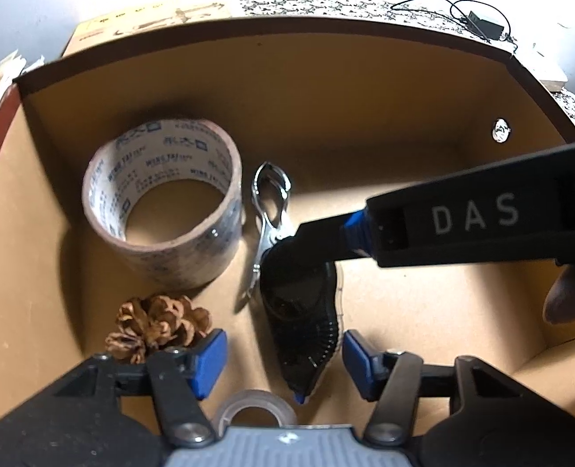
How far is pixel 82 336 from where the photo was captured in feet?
0.510

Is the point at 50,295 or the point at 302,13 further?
the point at 302,13

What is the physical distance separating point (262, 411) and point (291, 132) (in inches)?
6.57

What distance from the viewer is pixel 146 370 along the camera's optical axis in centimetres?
8.5

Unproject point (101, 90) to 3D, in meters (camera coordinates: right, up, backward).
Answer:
(-0.095, 0.075, -0.138)

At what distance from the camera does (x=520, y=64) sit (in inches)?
6.35

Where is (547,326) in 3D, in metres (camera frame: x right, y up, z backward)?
(0.182, -0.062, -0.170)

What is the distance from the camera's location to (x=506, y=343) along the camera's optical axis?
0.558ft

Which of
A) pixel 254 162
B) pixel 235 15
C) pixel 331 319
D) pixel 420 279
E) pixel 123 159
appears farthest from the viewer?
pixel 235 15

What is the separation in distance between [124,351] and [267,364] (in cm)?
7.3

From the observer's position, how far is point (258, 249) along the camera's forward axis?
18.1 cm

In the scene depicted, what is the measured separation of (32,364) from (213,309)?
10.0cm

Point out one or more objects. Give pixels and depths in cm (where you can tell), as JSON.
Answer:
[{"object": "black correction-tape dispenser", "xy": [303, 316], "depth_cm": 13.4}, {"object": "small clear tape roll", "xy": [256, 411]}, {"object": "brown cardboard box", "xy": [280, 85], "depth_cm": 17.5}, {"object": "pine cone", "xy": [156, 324], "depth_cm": 12.6}, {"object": "big printed packing-tape roll", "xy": [165, 201], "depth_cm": 20.0}, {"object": "silvery metal clip", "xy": [267, 209], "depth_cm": 19.5}]

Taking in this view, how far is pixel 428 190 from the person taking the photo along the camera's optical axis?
62 millimetres

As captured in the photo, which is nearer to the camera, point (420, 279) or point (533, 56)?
point (420, 279)

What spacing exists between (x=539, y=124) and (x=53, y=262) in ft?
1.001

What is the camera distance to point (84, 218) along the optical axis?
0.187m

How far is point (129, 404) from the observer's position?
0.438 feet
